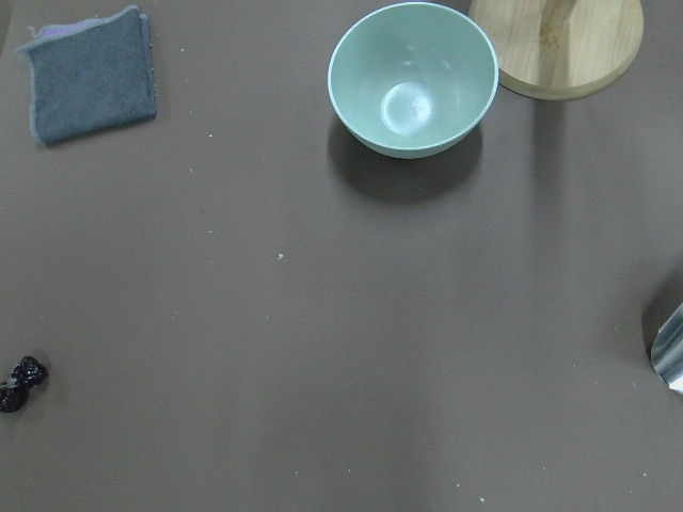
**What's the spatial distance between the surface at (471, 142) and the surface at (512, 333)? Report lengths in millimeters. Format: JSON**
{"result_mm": 167}

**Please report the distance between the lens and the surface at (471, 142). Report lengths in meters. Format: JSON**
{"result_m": 0.431}

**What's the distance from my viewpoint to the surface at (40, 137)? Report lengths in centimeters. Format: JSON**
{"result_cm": 47.4}

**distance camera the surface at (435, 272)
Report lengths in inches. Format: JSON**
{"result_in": 16.1}

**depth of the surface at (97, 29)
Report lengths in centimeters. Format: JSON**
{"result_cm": 49.8}

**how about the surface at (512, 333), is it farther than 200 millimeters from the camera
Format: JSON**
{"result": true}

